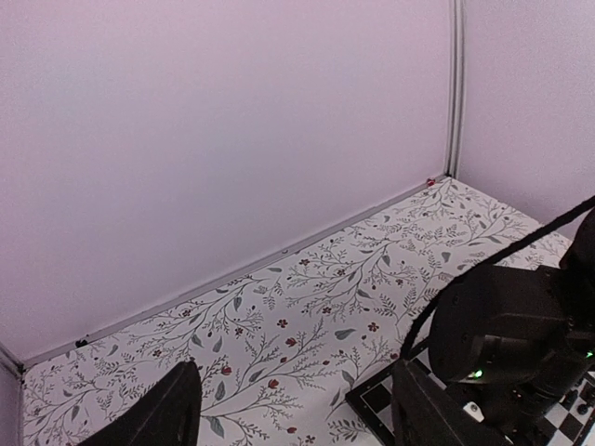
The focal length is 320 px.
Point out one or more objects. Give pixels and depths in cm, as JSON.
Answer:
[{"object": "floral table", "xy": [280, 308], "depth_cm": 51.0}]

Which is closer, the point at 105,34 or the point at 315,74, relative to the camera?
the point at 105,34

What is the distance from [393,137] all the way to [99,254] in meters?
0.643

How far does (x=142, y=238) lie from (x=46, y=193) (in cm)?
17.8

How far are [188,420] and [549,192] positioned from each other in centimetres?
82.8

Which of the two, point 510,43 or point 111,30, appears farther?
point 510,43

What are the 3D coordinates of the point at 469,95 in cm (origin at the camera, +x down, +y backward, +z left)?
(-32.2, -70.0, -45.5)

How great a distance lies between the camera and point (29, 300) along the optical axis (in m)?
0.411

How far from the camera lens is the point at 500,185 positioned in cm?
71.6

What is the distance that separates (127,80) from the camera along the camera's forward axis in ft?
1.229

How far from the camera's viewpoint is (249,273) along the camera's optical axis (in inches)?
23.17

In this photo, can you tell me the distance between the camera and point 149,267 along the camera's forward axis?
20.40 inches

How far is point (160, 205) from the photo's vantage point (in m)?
0.483

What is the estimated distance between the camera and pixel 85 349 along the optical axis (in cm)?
45.7

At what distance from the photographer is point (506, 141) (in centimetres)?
65.4

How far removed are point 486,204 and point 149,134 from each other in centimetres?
72.7

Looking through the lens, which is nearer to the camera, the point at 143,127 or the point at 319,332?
the point at 143,127

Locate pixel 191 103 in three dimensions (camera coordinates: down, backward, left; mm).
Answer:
(-173, -439, 154)
